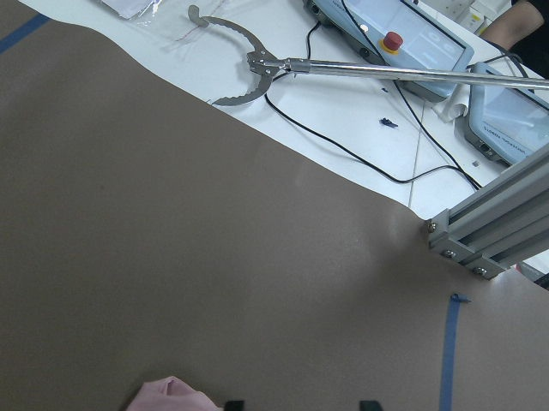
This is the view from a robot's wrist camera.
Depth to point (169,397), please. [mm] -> 215 mm
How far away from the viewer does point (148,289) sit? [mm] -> 242 mm
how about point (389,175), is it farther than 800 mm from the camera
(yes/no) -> no
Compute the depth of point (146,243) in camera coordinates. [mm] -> 256 mm
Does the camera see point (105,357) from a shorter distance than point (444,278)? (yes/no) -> yes
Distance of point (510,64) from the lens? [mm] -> 857 mm
